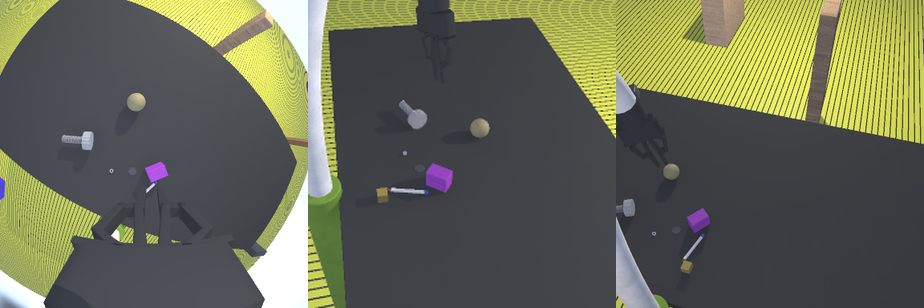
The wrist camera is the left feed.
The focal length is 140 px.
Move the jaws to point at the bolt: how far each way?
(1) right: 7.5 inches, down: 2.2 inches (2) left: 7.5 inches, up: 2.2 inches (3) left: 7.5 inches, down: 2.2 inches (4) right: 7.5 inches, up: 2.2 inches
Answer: 2
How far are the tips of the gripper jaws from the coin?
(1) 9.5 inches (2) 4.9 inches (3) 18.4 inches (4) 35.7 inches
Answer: 1
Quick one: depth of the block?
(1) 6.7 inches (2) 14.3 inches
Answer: 2
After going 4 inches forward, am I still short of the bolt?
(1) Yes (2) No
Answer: 1
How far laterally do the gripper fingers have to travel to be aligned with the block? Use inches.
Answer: Right: 0.5 inches
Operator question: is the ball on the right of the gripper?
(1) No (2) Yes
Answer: 1
